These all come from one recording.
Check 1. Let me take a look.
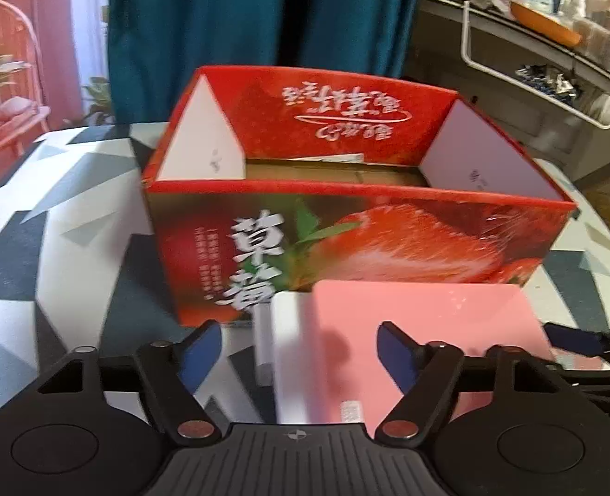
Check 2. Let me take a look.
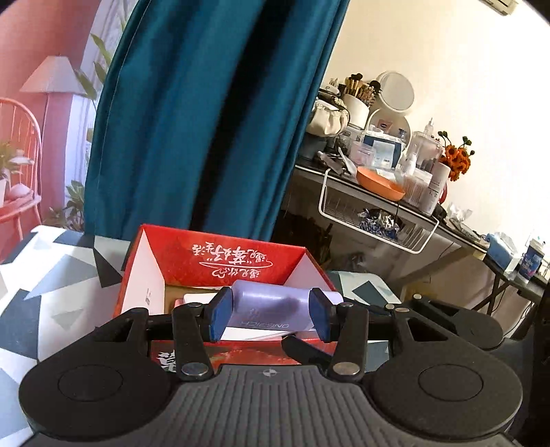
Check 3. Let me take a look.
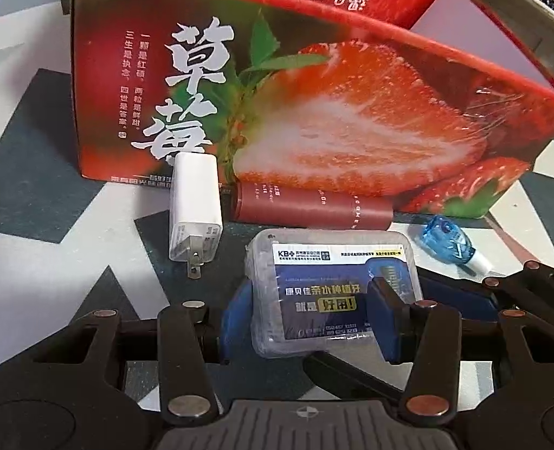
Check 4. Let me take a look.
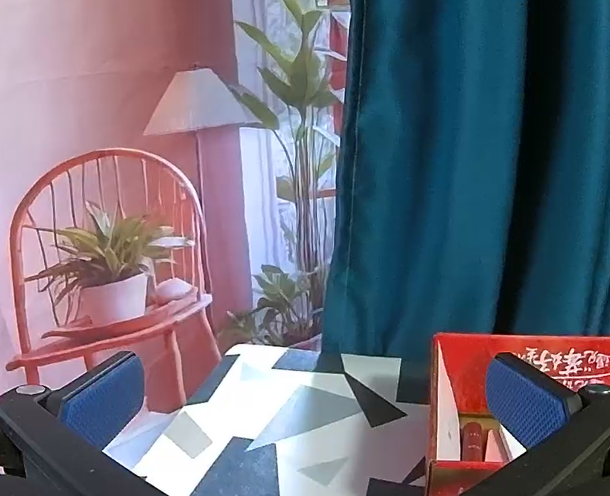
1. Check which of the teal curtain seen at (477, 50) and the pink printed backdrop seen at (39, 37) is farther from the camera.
The pink printed backdrop
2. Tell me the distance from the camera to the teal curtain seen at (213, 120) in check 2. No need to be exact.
0.44 m
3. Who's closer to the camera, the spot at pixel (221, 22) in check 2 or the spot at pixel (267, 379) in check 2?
The spot at pixel (267, 379) in check 2
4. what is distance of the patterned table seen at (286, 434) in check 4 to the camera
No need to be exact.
0.64 m
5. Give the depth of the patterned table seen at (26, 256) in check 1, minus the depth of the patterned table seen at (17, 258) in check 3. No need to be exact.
0.09 m
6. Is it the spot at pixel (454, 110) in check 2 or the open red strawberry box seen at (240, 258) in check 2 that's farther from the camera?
The spot at pixel (454, 110) in check 2
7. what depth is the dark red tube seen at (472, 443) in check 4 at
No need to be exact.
0.57 m
